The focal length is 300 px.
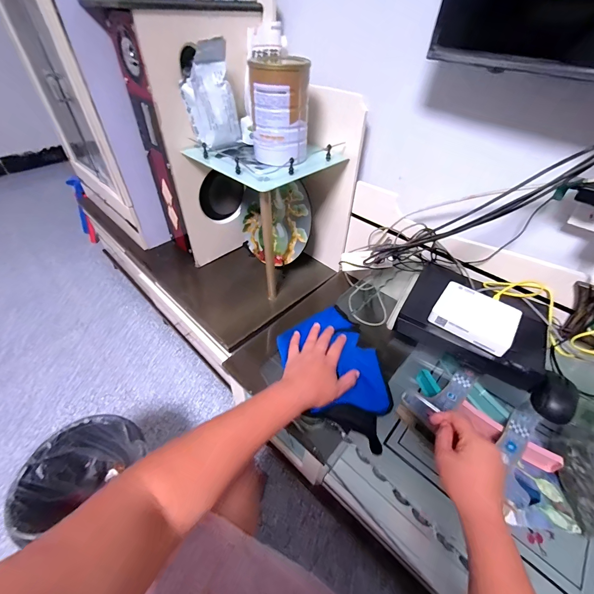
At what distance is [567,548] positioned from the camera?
0.530 m

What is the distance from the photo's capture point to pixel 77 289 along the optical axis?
4.406 feet

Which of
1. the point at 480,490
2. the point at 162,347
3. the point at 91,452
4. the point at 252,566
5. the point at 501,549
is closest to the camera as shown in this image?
the point at 501,549

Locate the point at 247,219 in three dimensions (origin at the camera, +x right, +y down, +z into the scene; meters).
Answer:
(-0.161, -0.255, 0.972)

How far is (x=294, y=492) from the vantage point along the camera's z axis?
2.735 ft

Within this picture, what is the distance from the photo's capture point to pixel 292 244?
876 mm

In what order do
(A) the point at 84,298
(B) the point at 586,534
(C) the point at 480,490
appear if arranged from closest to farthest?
(C) the point at 480,490 → (B) the point at 586,534 → (A) the point at 84,298

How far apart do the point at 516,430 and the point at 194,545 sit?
0.623 m

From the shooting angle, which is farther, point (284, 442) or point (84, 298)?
point (84, 298)

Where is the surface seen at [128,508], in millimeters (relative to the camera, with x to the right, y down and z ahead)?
(-160, 201, 283)

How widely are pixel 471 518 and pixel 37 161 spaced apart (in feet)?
9.391

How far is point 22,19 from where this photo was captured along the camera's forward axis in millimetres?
752

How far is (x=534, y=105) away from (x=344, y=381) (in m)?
0.610

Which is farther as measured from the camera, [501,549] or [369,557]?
[369,557]

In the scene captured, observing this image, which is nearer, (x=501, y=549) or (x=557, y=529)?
(x=501, y=549)

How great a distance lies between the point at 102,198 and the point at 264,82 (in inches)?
30.83

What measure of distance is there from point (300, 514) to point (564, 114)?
105.3cm

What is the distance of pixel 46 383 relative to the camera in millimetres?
1017

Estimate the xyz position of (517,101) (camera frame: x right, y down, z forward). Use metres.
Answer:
(0.412, -0.367, 0.557)

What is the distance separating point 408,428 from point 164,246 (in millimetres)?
920

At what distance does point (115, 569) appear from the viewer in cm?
24.9

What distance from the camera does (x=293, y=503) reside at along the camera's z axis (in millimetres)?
816

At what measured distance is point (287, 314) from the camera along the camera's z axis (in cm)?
84.6
